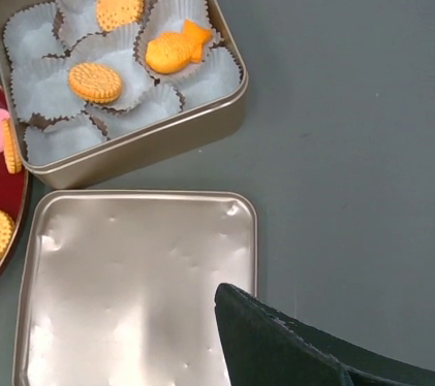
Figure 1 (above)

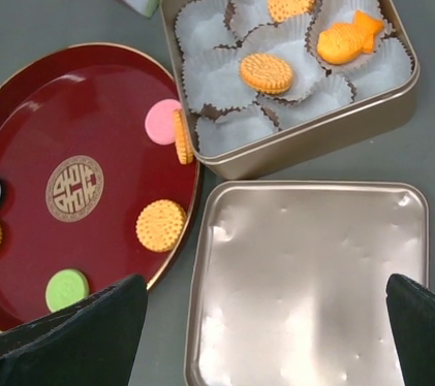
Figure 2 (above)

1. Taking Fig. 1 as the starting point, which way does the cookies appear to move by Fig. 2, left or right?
right
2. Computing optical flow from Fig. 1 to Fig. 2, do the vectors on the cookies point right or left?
right
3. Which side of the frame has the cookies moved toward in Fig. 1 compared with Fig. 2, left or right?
left
